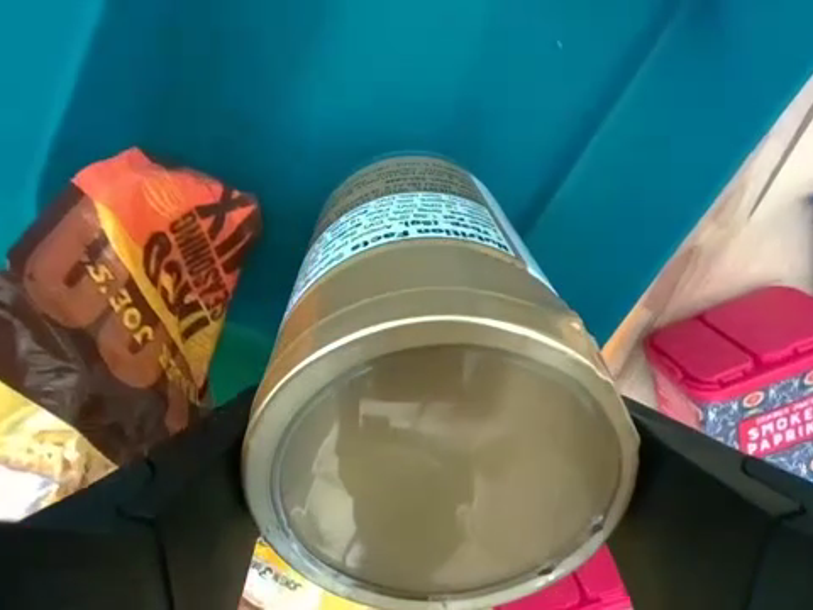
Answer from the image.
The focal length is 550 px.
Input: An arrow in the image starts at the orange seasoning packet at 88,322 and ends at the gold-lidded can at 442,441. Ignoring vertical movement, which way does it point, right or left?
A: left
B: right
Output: B
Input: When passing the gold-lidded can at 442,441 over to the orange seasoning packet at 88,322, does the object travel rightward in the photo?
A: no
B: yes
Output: A
